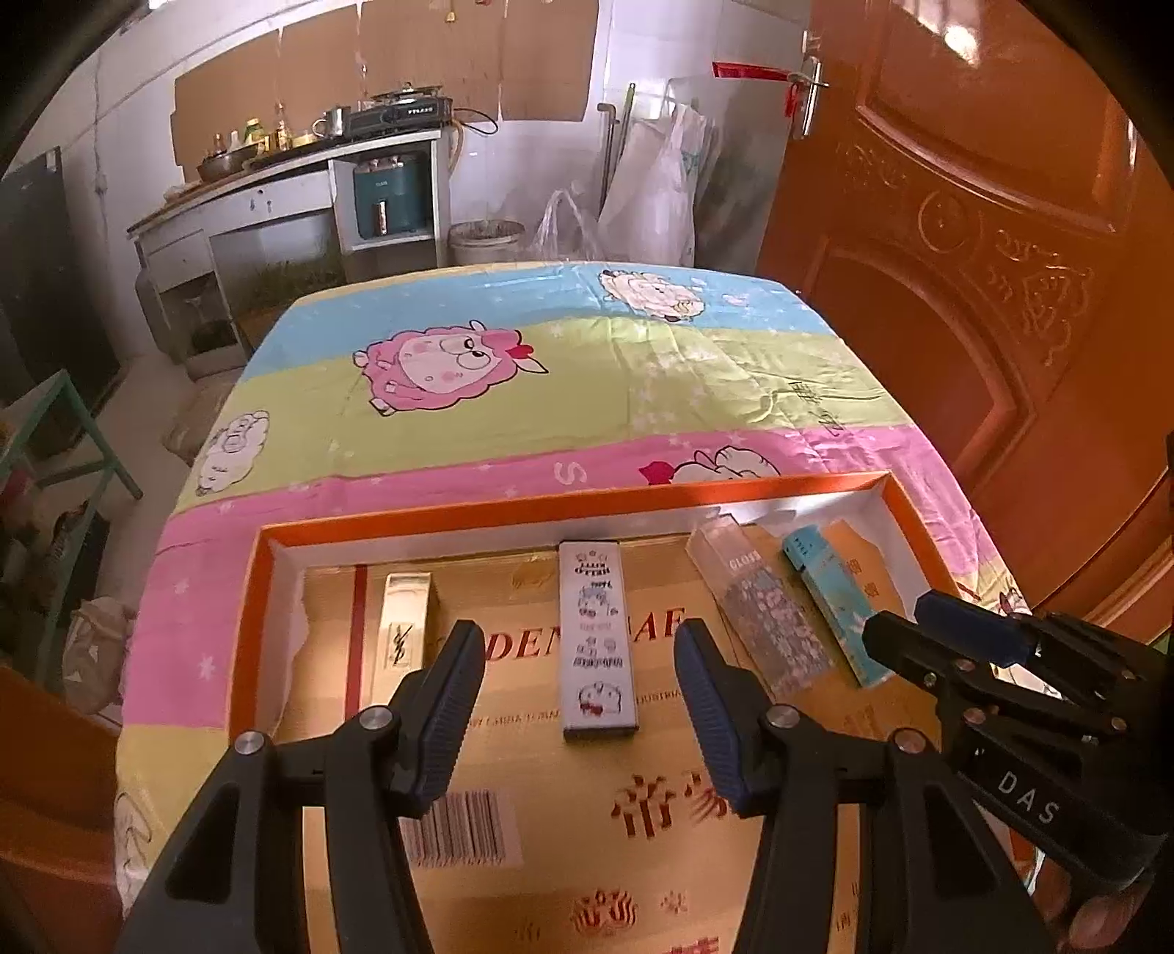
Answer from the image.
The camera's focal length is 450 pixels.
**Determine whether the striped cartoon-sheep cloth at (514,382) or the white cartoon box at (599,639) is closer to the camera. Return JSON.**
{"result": "white cartoon box"}

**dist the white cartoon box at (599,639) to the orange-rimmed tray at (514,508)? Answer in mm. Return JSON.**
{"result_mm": 58}

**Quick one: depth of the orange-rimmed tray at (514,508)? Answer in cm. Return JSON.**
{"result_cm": 17}

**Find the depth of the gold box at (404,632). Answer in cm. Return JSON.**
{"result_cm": 14}

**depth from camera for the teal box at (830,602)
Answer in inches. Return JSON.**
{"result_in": 7}

